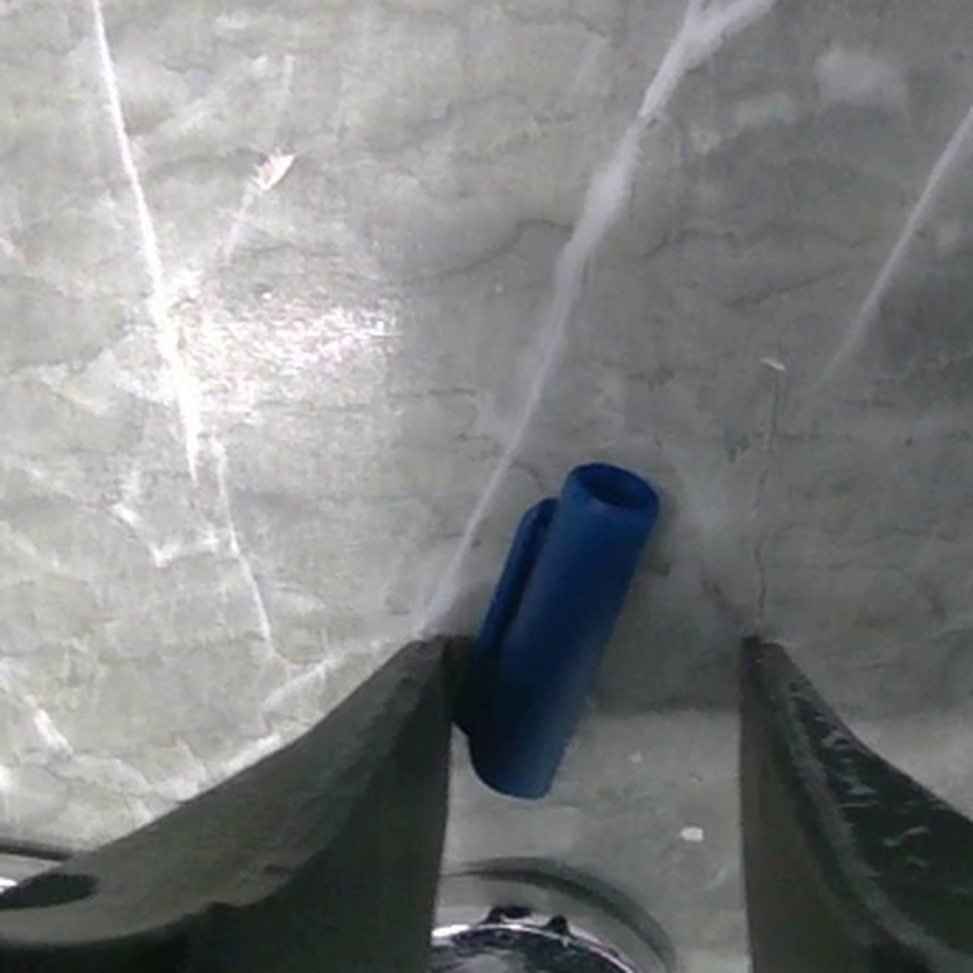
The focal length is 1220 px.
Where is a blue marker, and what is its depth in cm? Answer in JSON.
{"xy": [582, 534], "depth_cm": 13.5}
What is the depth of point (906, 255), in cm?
12.7
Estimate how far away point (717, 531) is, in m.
0.14
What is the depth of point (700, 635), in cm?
14.9
